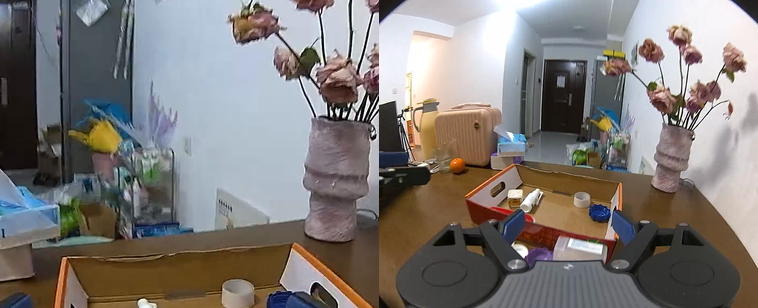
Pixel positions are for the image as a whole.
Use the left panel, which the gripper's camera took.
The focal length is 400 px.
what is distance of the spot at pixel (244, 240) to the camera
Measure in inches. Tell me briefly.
The camera is separated from the spot at pixel (244, 240) by 30.2 inches.
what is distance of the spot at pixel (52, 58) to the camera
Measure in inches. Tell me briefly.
The camera is separated from the spot at pixel (52, 58) by 177.4 inches.
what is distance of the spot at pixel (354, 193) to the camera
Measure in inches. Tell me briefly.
The camera is separated from the spot at pixel (354, 193) by 28.7 inches.
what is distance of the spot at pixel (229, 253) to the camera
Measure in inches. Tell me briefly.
The camera is separated from the spot at pixel (229, 253) by 21.6 inches.
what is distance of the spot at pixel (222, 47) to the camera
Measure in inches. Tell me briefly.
The camera is separated from the spot at pixel (222, 47) by 66.6 inches.
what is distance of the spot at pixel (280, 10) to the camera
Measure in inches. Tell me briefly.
The camera is separated from the spot at pixel (280, 10) by 50.0 inches.
